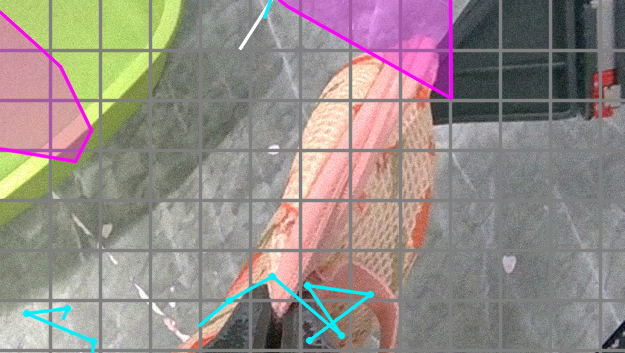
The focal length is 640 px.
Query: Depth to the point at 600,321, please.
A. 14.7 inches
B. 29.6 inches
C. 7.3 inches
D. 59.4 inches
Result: A
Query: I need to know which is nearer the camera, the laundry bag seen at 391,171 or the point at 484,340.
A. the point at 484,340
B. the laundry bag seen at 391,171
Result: B
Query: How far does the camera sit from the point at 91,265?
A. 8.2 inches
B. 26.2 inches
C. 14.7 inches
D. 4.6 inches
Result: C
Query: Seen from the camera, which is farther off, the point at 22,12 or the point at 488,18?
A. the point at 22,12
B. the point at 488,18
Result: A
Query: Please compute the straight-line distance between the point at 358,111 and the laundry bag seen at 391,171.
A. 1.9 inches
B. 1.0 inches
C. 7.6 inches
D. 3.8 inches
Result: B
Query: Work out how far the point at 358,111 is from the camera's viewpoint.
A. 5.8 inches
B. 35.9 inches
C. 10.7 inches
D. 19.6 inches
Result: A
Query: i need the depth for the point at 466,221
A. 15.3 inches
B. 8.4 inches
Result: A
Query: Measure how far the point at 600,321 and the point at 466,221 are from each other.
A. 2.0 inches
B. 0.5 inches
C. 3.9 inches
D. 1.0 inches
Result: C
